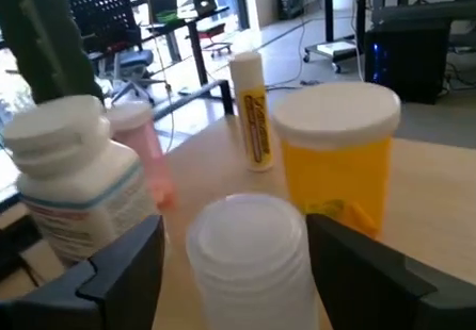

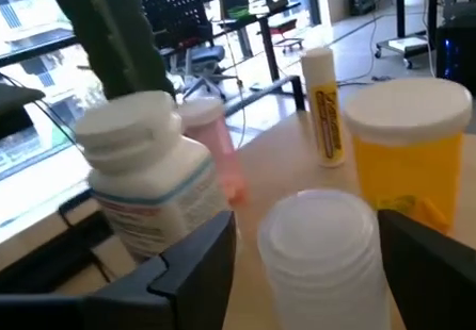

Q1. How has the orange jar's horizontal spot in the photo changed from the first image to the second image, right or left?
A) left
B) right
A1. B)

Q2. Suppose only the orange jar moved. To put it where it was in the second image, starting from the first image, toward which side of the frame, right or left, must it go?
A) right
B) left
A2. A)

